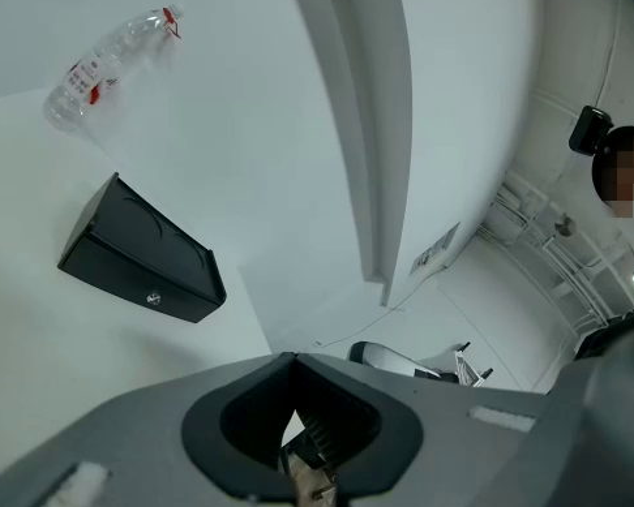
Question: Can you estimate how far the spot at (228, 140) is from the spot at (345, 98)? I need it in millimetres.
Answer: Around 349 mm

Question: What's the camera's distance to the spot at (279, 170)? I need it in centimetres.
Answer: Around 55.5 cm

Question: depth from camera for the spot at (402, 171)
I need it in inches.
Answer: Around 25.1 in

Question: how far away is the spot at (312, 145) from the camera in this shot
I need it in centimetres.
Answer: Around 55.1 cm

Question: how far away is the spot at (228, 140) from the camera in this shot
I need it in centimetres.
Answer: Around 42.0 cm

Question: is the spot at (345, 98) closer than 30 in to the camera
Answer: Yes

